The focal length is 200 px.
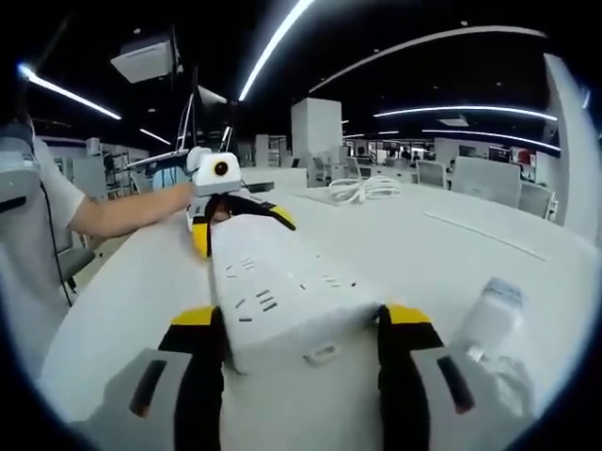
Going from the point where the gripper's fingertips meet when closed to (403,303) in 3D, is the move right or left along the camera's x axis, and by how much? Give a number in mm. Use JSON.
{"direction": "right", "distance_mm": 68}

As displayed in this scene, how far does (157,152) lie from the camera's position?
4092mm

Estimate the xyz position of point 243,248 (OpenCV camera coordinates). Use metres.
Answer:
(-0.053, 0.022, 0.179)

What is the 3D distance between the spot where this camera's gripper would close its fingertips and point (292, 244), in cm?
7.6

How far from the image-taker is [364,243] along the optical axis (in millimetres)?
244

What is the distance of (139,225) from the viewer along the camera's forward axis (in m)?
0.32

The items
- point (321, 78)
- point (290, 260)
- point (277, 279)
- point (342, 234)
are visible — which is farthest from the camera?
point (321, 78)

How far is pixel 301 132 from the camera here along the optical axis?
12.630 ft

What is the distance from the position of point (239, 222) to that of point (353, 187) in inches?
13.47

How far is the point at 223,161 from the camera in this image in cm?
27.4

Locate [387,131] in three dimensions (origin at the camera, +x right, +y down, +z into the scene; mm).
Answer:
(2358, -2563, 4619)

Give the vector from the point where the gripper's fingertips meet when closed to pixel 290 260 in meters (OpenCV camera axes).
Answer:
(-0.020, -0.026, 0.030)

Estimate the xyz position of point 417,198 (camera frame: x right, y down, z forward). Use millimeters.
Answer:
(368, -83, 547)

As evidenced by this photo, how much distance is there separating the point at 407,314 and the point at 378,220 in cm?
26.8

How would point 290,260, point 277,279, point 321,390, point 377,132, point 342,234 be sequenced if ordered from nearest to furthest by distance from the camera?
point 321,390
point 277,279
point 290,260
point 342,234
point 377,132

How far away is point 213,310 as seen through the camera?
0.315 ft

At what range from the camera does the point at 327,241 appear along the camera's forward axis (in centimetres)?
25.7

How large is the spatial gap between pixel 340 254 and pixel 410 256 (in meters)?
0.09

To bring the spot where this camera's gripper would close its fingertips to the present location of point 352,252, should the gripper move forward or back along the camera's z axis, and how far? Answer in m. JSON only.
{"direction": "forward", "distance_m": 0.095}

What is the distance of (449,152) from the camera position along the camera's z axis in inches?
140.46

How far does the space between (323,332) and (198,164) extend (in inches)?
11.56

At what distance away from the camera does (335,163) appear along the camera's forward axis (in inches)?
136.88

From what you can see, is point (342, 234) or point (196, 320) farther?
point (342, 234)

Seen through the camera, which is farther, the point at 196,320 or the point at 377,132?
the point at 377,132

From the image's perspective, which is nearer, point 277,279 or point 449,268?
point 277,279

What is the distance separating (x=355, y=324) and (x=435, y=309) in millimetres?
72

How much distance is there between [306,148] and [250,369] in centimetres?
402.8
